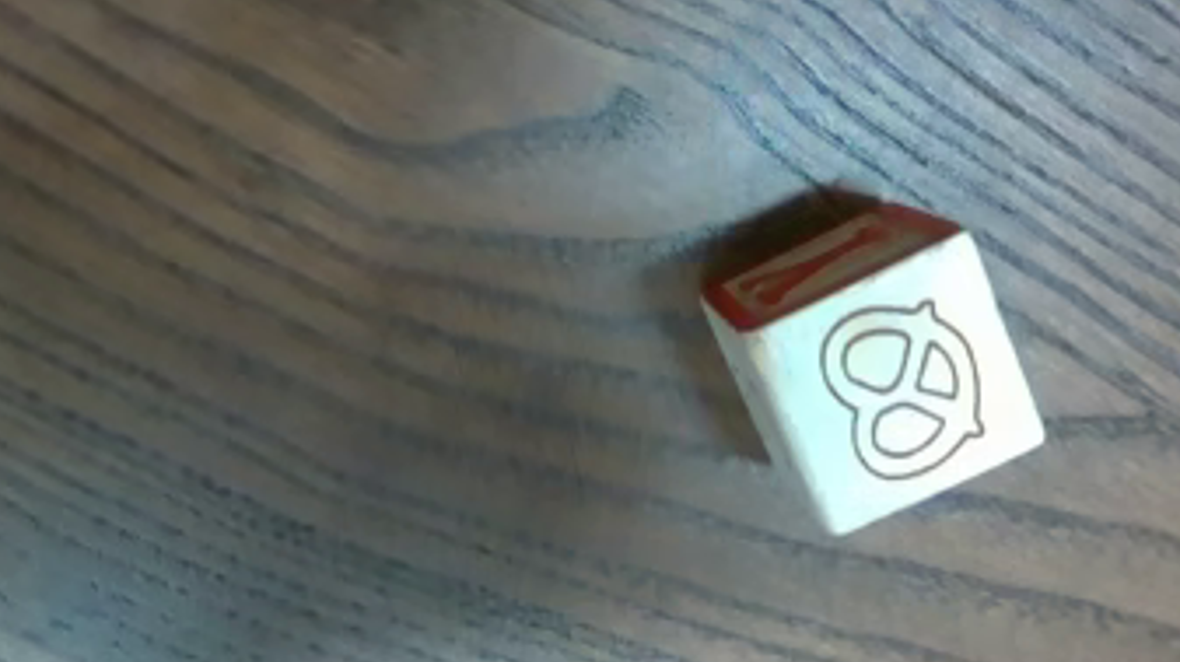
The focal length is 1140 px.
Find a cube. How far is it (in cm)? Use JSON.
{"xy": [863, 334], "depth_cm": 13.9}
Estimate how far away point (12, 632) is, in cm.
18.6
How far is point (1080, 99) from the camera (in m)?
0.159
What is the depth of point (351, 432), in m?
0.175
